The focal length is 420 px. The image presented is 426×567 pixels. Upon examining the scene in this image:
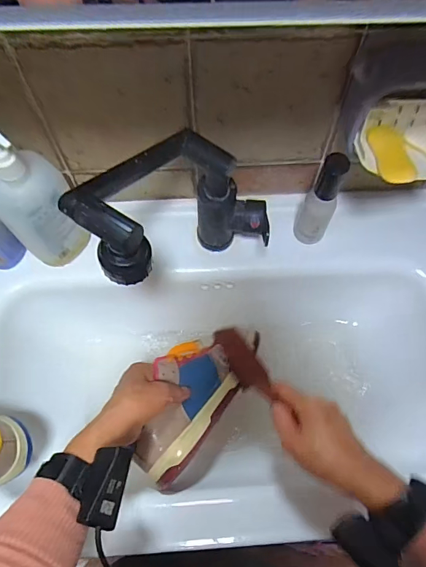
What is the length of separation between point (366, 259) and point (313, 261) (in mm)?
77

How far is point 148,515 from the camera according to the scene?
1.516 ft

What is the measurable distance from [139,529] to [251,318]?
383 millimetres

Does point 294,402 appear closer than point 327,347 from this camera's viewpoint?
Yes

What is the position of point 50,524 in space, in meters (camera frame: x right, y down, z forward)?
(-0.139, 0.208, 0.322)

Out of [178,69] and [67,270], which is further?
[67,270]

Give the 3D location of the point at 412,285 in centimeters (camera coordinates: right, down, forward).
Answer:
(28.7, 1.3, 61.0)

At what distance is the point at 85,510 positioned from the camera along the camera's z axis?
0.328m

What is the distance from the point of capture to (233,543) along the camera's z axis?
444 mm

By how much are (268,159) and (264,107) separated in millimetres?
79

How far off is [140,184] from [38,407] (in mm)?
344

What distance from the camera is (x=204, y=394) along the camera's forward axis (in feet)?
1.738

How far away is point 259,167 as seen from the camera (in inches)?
24.07

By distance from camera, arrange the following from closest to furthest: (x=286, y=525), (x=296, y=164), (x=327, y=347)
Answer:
(x=286, y=525), (x=296, y=164), (x=327, y=347)

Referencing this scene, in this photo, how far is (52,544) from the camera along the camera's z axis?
12.28 inches

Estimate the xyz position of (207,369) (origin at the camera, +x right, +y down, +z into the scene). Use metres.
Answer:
(-0.008, 0.125, 0.558)

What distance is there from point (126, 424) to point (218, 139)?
361 mm

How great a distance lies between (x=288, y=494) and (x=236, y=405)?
0.533ft

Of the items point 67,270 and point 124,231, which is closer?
point 124,231

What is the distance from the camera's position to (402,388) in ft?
1.944

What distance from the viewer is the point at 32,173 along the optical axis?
502 millimetres

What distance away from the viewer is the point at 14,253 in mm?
586

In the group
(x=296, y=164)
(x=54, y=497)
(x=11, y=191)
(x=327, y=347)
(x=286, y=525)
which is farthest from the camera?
(x=327, y=347)
